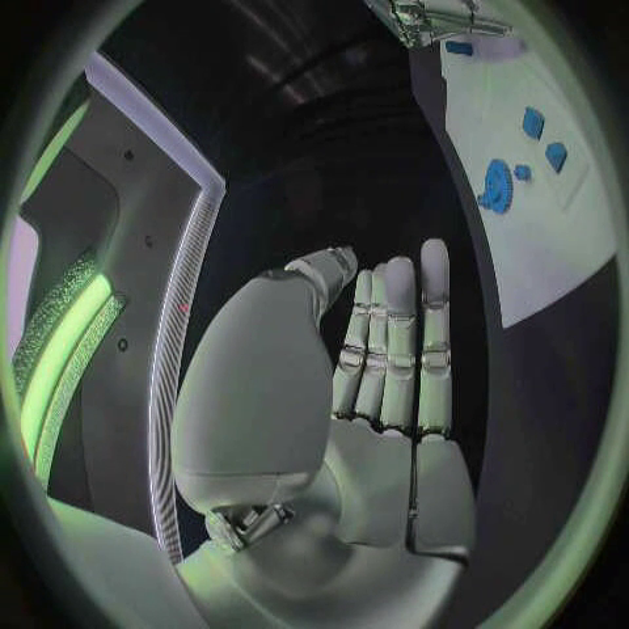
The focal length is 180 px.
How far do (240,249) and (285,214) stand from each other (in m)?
0.37

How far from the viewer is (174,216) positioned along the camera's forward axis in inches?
48.06

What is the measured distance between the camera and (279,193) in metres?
1.01

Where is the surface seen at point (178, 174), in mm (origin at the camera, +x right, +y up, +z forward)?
(-1323, 1074, 1228)

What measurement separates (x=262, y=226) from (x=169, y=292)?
0.95m

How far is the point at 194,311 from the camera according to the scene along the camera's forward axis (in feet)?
4.20

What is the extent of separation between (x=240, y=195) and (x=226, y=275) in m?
0.60

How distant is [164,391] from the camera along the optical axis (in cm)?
111.2

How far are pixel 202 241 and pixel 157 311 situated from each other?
0.63 meters

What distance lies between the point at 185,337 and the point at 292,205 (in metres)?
1.24

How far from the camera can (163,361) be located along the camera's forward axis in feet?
3.71

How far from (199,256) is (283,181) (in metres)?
0.94

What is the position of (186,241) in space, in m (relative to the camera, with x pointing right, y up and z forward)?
(-1.140, 0.510, 1.292)

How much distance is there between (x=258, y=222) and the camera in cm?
104.9

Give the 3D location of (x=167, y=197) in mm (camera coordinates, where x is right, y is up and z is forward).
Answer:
(-1346, 845, 1155)

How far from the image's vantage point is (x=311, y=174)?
0.91 meters

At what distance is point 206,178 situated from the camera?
1.43 metres

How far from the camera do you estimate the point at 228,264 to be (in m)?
1.13
